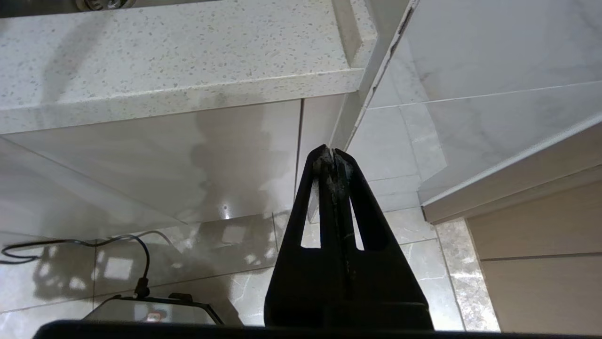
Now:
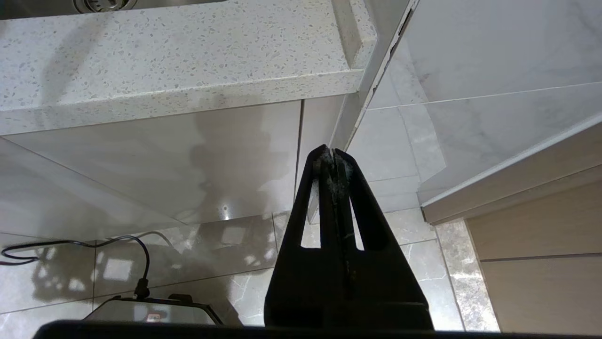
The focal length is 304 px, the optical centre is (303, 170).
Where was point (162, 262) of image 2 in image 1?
[162, 262]
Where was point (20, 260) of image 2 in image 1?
[21, 259]
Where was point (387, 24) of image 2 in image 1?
[387, 23]
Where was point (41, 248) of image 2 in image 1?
[41, 247]
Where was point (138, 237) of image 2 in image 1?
[138, 236]
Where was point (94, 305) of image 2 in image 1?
[94, 304]
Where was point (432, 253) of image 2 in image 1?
[432, 252]
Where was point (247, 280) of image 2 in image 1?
[247, 279]
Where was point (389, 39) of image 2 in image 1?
[389, 38]
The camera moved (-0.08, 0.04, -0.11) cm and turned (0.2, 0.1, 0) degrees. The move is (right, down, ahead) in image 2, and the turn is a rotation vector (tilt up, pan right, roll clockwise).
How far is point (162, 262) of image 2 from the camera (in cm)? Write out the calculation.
Same point in image 1: (162, 262)
Lens distortion: small
Without the rotation = (162, 262) rotated by (-0.2, -0.1, 0) degrees = (161, 263)
Shift in x = 161 - 162 = -1 px, too small to triangulate
Depth by eye ~ 97.1 cm
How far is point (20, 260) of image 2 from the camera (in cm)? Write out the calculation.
Same point in image 1: (21, 259)
Lens distortion: small
Without the rotation = (21, 259) rotated by (-0.2, -0.1, 0) degrees = (20, 260)
Shift in x = 20 - 20 = 0 px, too small to triangulate
Depth by eye ~ 94.3 cm
